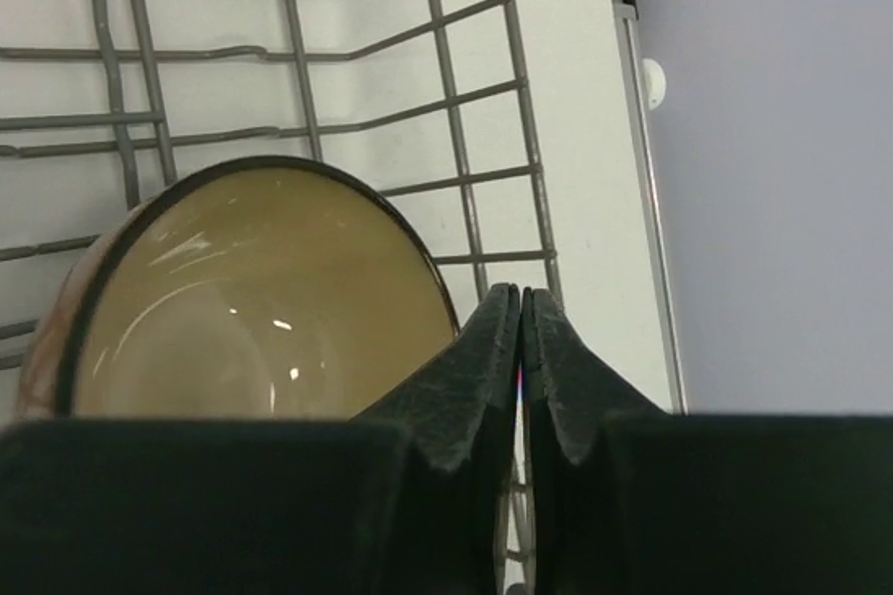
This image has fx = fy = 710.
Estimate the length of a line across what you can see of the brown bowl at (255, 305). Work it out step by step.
Real span ~ 9.9 cm
Edges: (62, 287), (444, 287)
Span in pixels = 444 - 62 = 382 px
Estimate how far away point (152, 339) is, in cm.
20.8
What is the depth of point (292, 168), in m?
0.19
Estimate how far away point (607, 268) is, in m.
0.43
